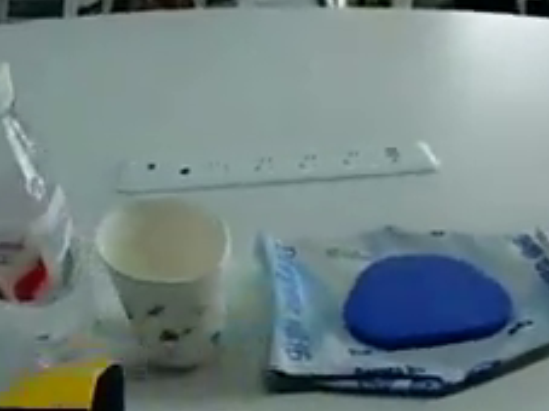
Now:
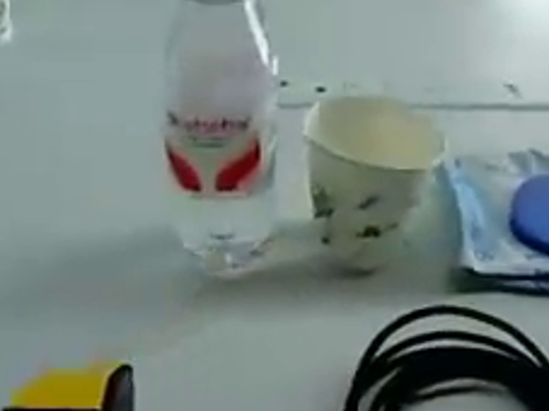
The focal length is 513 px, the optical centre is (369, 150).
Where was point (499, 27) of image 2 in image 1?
[399, 81]
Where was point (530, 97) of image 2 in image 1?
[410, 160]
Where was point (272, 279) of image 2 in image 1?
hidden
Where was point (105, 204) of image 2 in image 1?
out of view
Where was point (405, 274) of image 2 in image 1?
[222, 371]
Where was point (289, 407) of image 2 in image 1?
out of view
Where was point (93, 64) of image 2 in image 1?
out of view
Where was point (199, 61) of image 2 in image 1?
out of view
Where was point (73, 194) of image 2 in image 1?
out of view
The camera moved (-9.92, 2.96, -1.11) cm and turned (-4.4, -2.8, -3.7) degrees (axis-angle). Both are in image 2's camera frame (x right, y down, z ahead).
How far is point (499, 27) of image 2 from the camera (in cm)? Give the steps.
Match in image 1: (399, 81)
Lens distortion: too large to triangulate
Estimated depth ≈ 68.1 cm
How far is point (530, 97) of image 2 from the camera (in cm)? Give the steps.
Match in image 1: (410, 160)
Lens distortion: too large to triangulate
Estimated depth ≈ 51.0 cm
